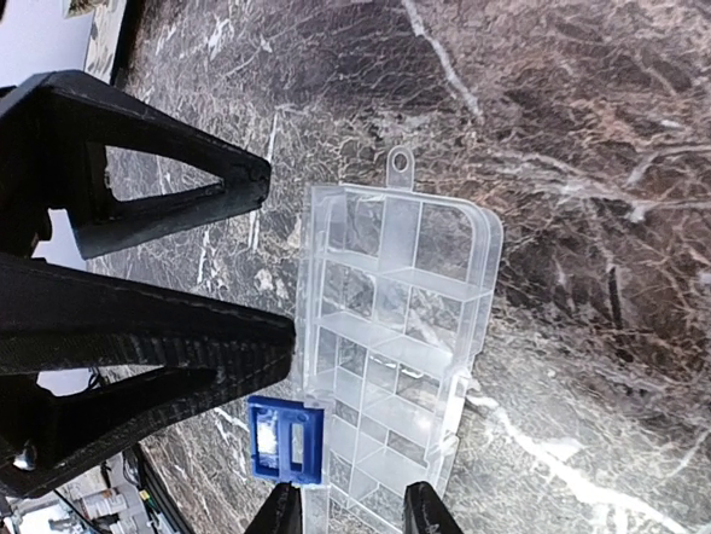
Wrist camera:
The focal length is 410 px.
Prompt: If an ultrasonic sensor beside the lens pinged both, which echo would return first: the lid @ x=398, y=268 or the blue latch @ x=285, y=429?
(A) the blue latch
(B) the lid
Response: A

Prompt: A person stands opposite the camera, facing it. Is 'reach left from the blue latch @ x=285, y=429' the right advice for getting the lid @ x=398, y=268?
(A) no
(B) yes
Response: B

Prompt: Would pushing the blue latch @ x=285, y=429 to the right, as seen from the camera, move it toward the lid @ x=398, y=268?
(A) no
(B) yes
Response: B

